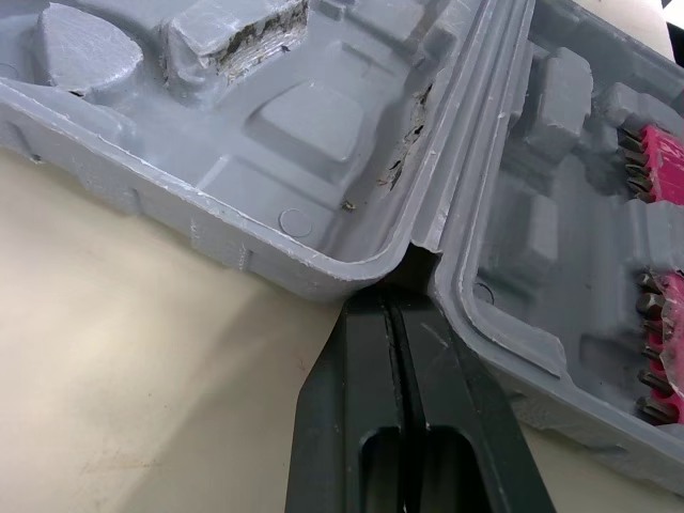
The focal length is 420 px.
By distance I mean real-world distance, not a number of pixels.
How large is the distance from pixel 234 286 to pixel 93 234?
0.032 metres

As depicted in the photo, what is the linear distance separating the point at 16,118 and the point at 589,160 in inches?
6.63

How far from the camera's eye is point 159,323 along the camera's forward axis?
0.085 metres

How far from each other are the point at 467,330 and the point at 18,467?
7.9 centimetres

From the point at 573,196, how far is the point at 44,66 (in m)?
0.149

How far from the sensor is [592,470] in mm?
92

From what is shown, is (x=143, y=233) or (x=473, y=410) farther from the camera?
(x=143, y=233)

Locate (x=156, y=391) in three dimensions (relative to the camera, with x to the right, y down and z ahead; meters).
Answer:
(-0.036, 0.026, 0.079)

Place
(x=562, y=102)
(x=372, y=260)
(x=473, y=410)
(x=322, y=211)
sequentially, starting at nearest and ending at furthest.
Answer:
(x=473, y=410) → (x=372, y=260) → (x=322, y=211) → (x=562, y=102)

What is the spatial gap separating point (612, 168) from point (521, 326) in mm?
105

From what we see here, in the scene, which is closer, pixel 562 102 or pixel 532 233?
pixel 532 233

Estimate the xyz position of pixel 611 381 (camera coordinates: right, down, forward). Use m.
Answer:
(0.065, 0.031, 0.103)

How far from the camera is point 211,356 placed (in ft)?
0.278

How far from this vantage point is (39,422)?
7.1 cm

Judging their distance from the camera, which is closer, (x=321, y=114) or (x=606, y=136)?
(x=321, y=114)

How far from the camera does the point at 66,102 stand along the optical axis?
3.00 inches

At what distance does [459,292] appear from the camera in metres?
0.080

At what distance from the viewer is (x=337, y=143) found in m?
0.112

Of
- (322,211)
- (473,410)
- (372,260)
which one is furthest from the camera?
(322,211)

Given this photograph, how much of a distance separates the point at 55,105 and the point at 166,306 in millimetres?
43

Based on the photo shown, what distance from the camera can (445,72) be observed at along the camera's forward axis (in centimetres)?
12.1

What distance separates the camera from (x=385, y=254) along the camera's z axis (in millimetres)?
80

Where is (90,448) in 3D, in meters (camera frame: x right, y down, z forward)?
(-0.044, 0.033, 0.072)
